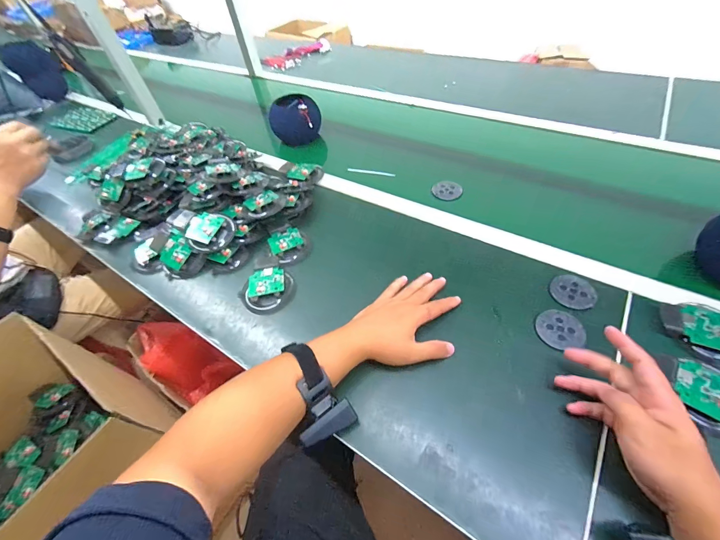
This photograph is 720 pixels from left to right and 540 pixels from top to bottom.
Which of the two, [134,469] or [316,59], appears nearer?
[134,469]

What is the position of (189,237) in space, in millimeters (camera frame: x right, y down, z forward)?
(-320, -61, 582)

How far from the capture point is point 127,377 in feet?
2.543

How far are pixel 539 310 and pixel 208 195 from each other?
636mm

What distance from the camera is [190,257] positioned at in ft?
1.925

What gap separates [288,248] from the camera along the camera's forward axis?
0.584m

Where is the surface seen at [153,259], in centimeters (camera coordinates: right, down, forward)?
(-40.0, -1.9, 59.9)

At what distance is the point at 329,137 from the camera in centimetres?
87.2

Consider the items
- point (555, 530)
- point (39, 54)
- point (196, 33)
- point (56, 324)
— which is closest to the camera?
point (555, 530)

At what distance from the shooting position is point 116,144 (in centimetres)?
90.8

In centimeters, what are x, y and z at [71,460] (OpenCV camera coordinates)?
(-40.7, 26.9, 43.7)

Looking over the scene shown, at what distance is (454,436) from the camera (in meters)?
0.377

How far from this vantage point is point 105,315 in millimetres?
885

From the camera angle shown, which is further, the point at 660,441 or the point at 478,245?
the point at 478,245

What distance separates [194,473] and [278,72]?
1.351 m

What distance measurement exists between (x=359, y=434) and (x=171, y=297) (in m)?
0.409

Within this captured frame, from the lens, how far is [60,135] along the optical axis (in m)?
1.042

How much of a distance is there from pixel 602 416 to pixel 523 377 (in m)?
0.088

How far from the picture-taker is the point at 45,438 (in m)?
0.652

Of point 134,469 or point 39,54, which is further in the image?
point 39,54

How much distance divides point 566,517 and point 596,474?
0.193 feet

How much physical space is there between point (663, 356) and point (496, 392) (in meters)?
0.219

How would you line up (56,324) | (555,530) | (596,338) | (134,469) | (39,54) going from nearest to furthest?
(134,469)
(555,530)
(596,338)
(56,324)
(39,54)
